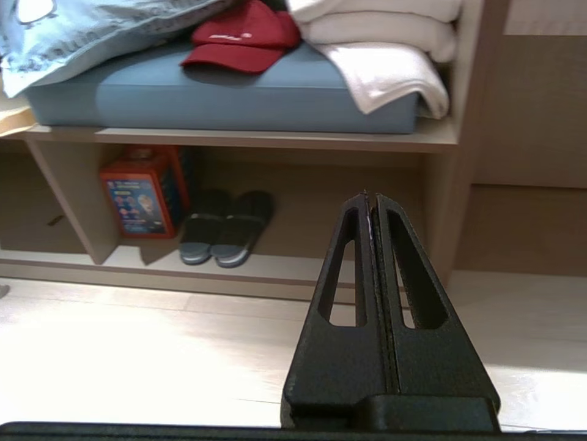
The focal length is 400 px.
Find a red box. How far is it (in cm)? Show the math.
Location: (140, 182)
Opposite edges: (131, 158), (157, 237)
Size in pixels = √((157 - 131)² + (237 - 158)²) = 83 px
True size ≈ 20.3 cm
Distance = focal length × true size / size in pixels = 400 × 20.3 / 83 = 97.8 cm
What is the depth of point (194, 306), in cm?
94.8
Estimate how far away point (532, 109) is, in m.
1.127
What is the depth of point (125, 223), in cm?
100.4
